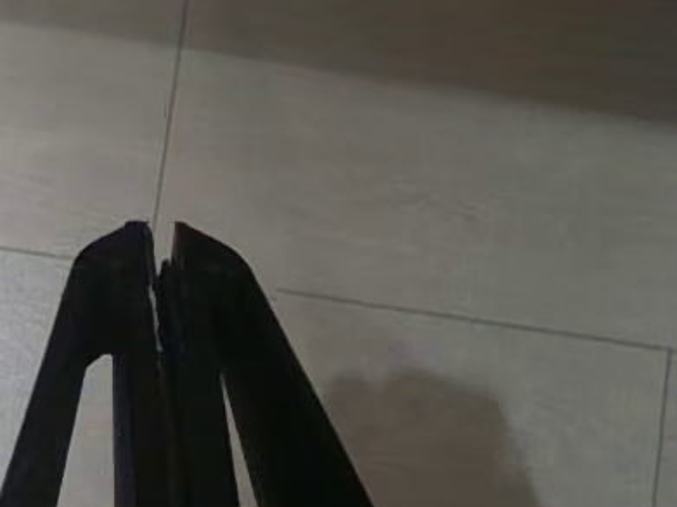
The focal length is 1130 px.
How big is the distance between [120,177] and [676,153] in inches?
12.07

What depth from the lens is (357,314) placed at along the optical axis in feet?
2.07

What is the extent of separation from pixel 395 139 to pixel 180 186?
0.12m

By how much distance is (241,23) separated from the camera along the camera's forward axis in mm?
636

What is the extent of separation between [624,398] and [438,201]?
0.15 m

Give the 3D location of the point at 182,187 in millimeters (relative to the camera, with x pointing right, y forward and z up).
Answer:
(-86, 616, 36)

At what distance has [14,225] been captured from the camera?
590mm

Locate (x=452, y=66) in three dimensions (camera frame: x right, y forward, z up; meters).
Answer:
(0.058, 0.662, 0.103)

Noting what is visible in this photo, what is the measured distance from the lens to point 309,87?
0.64m

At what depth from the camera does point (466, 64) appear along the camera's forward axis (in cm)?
66.4

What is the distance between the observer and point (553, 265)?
2.167 ft

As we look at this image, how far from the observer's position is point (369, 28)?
0.65 metres

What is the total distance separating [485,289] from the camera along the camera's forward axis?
64.9 cm

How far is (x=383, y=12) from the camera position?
0.66 m

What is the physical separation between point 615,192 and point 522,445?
14.9 centimetres

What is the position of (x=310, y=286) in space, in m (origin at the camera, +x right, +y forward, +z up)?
(-0.017, 0.626, -0.018)
